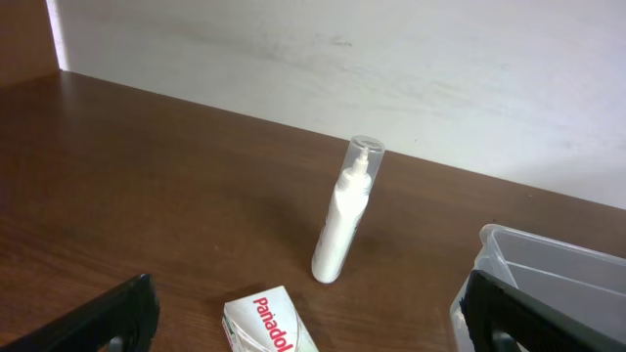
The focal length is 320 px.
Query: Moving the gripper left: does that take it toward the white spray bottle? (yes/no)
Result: no
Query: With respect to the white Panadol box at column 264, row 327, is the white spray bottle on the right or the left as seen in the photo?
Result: right
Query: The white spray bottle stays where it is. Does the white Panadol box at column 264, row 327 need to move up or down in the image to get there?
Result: up
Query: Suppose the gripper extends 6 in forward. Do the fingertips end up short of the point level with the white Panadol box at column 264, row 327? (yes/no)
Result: no
